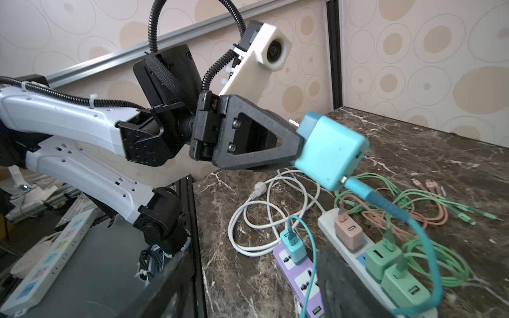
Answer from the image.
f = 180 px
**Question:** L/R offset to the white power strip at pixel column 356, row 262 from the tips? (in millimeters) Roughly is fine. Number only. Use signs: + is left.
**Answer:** -167

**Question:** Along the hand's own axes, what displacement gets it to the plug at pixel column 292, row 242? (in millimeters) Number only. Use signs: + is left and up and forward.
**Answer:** [-64, -155, 136]

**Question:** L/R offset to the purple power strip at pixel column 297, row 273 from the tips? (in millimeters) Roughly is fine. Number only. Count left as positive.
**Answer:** -75

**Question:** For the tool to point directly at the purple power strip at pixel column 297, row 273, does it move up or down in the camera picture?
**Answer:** down

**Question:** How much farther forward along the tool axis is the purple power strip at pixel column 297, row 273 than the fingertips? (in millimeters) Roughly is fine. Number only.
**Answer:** 123

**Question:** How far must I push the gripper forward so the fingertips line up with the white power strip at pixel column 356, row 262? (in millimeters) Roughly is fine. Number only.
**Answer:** 122

